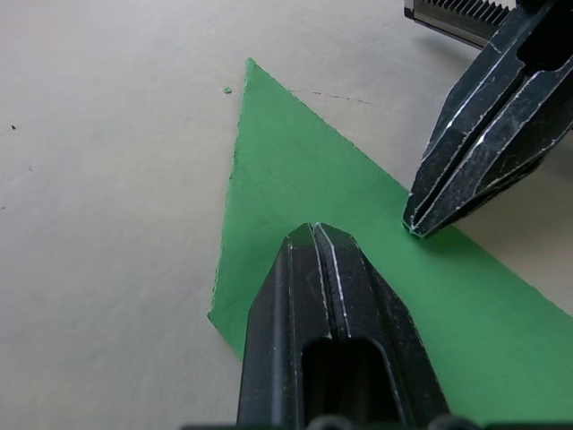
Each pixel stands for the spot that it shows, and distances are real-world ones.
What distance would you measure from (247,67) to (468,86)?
0.276 ft

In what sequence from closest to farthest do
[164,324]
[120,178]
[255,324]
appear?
[255,324] < [164,324] < [120,178]

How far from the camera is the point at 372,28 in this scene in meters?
0.16

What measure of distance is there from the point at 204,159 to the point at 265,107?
0.03 meters

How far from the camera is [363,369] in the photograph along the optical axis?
58 mm

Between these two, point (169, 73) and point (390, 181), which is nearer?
point (390, 181)

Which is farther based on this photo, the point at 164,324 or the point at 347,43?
the point at 347,43

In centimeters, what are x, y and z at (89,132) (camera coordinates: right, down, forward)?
(-6.9, -2.9, 12.3)

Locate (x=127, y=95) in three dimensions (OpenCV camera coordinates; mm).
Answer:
(-60, -45, 132)

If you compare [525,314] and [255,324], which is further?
[525,314]

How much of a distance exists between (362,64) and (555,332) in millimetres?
116

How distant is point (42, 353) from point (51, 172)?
0.188 ft

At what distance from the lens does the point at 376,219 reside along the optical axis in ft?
0.34

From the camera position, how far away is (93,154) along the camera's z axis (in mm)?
118

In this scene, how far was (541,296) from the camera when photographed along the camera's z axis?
3.82 inches

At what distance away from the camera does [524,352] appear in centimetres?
8.8

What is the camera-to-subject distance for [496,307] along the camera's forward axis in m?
0.09

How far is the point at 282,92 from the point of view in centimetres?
13.5

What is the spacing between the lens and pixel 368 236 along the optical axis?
0.10 meters

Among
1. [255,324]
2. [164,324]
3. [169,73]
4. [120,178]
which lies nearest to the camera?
[255,324]

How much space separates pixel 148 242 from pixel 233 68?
0.08 metres

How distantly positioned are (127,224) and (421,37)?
0.14 m

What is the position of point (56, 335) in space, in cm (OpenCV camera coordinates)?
(-5.8, 3.1, 8.9)
